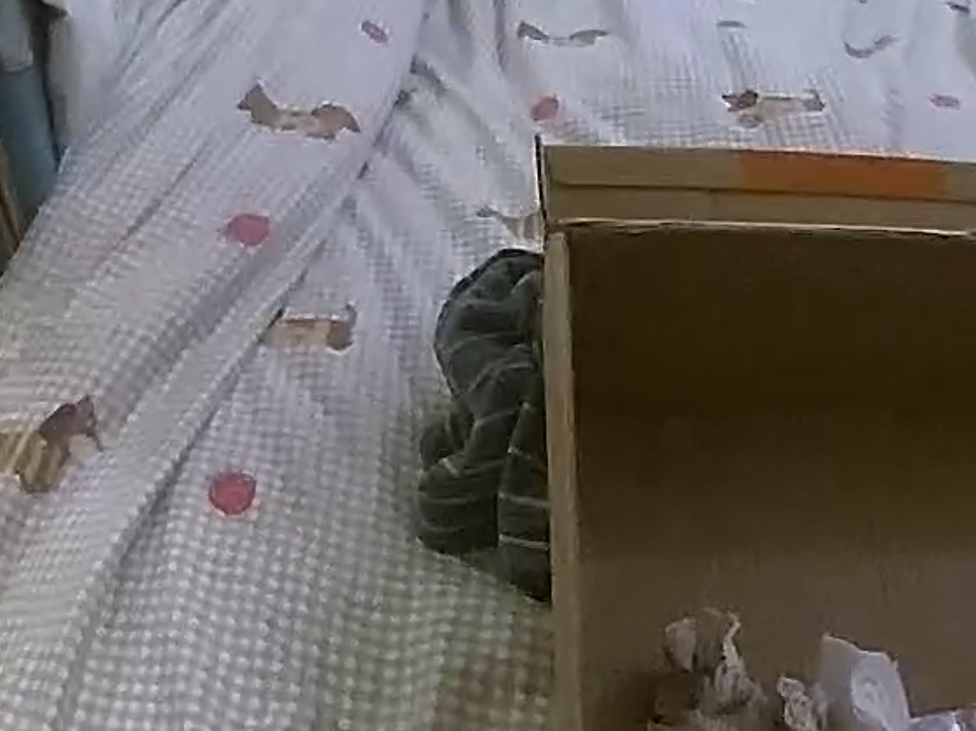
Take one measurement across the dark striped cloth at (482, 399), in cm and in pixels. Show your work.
True size ≈ 11.8 cm
Edge pixels: (482, 263), (482, 550)
Size in pixels = 550 − 263 = 287 px
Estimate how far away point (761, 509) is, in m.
0.375
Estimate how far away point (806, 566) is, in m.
0.366
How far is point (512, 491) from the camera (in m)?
0.389
